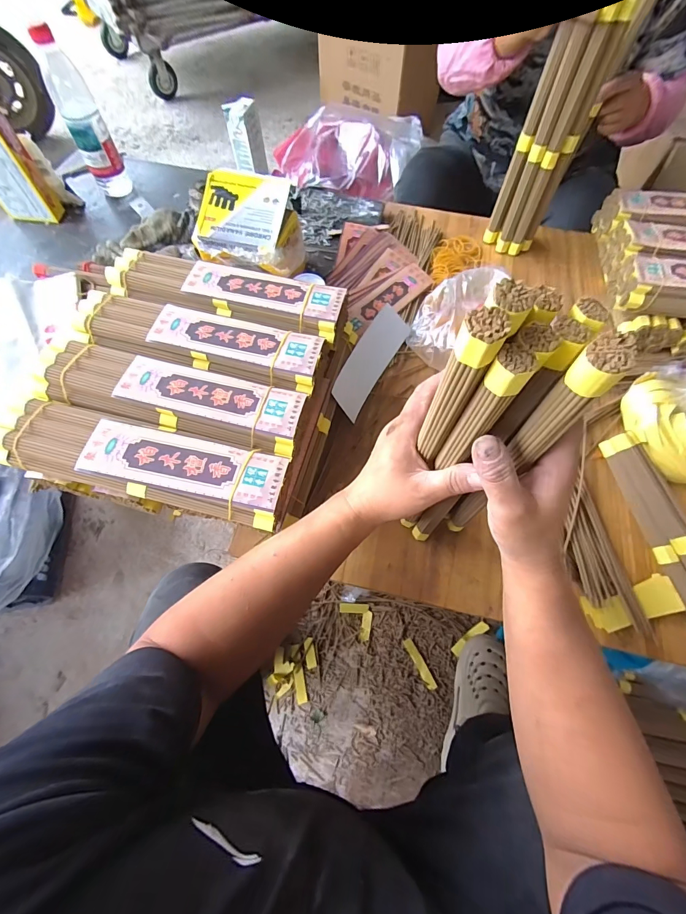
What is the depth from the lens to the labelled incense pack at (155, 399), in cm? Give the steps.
Edges: (44, 366), (297, 427)
Physical size across the line of sight ≈ 31.2 cm
Apparent size = √((297 - 44)² + (427 - 366)²) = 260 px
Focal length ≈ 360 px
Distance from the camera = focal length · physical size / apparent size = 360 · 31.2 / 260 = 43.2 cm
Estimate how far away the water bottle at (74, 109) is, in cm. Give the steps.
Edges: (35, 23), (123, 198)
Physical size across the line of sight ≈ 35.5 cm
Apparent size = √((123 - 35)² + (198 - 23)²) = 196 px
Distance from the camera = focal length · physical size / apparent size = 360 · 35.5 / 196 = 65.2 cm
